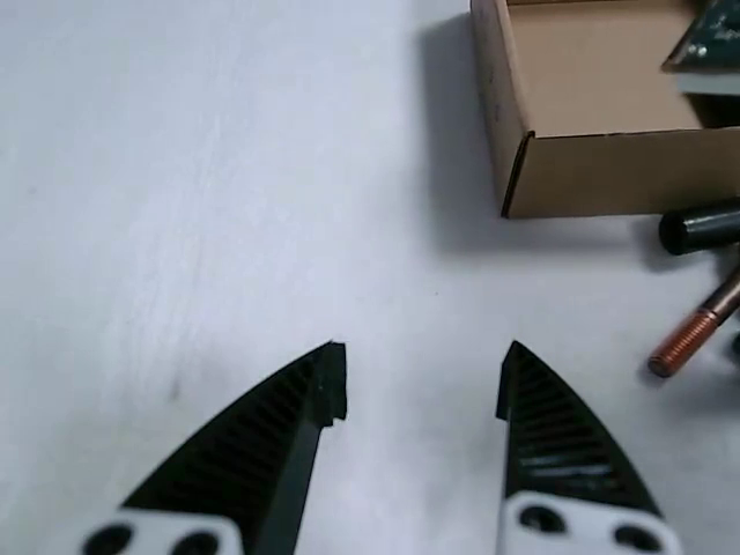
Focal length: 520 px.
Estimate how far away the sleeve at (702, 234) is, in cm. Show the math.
Actual size: about 1.6 cm
Endpoints: (697, 208), (705, 249)
Apparent size = sqrt((705 - 697)^2 + (249 - 208)^2) = 42 px
Distance from the camera = focal length * actual size / apparent size = 520 * 1.6 / 42 = 19.8 cm
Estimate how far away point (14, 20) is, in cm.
32.5
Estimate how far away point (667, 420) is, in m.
0.181
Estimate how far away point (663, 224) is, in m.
0.215
